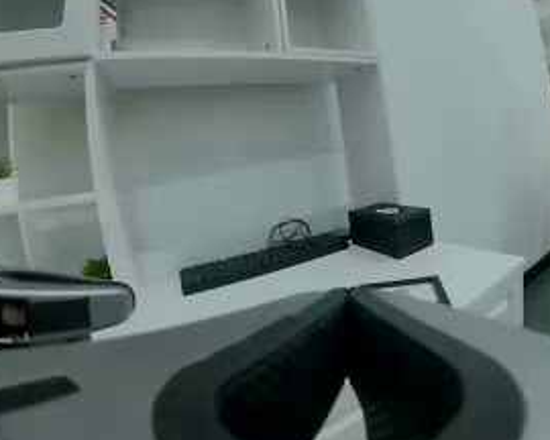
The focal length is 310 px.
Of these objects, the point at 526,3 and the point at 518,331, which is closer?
the point at 518,331

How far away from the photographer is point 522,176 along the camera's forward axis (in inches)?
56.87

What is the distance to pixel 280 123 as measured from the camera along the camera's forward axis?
3.138 feet

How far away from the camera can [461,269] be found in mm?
559

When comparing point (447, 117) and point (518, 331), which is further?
point (447, 117)

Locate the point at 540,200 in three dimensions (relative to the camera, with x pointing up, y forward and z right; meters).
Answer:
(0.035, 1.559, 1.711)

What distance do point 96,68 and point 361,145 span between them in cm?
73.3

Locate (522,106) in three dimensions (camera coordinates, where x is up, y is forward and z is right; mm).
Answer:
(630, 1395, 1497)

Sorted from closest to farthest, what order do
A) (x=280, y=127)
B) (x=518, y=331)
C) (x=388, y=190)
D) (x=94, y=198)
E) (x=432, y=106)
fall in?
1. (x=518, y=331)
2. (x=94, y=198)
3. (x=388, y=190)
4. (x=280, y=127)
5. (x=432, y=106)

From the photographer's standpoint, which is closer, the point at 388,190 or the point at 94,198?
the point at 94,198

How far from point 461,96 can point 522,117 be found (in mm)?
659

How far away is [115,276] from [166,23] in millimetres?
654

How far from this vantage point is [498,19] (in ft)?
4.103

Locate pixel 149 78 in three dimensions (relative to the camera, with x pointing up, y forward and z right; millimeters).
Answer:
(322, 689, -315)

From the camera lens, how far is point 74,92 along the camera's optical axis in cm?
67.0

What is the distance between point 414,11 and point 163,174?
3.918 feet

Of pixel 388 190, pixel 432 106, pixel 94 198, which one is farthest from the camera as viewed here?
pixel 432 106

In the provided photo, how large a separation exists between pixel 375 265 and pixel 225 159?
1.724 ft

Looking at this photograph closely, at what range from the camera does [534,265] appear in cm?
160.6

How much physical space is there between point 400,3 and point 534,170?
4.598 ft

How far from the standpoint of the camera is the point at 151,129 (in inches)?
33.10

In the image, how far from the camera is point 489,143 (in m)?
1.296

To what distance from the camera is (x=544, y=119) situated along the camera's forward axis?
59.87 inches
